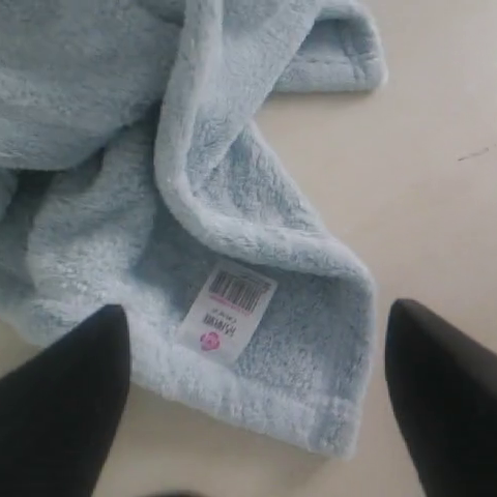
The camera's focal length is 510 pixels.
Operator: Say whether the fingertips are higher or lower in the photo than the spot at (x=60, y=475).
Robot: higher
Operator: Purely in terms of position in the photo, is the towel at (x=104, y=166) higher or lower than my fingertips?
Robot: higher
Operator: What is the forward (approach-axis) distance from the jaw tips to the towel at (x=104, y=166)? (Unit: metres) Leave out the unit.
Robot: 0.105
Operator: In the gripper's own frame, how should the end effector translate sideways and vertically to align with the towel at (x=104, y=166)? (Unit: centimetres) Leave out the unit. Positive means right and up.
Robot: [-6.6, 2.1]
